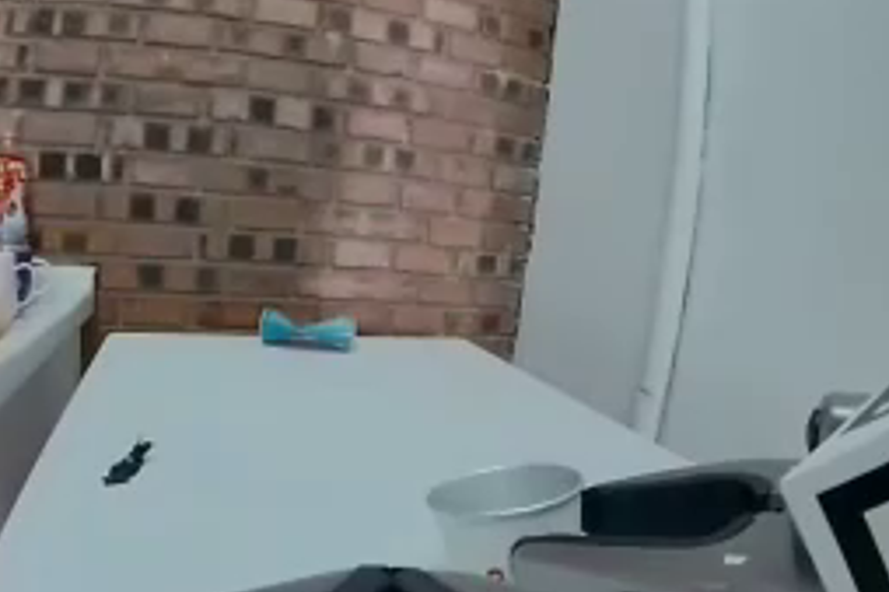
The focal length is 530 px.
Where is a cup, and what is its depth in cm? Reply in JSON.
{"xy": [484, 520], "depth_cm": 20.6}
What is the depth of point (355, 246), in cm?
97.0
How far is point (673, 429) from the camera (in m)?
0.72
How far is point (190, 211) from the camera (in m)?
0.87
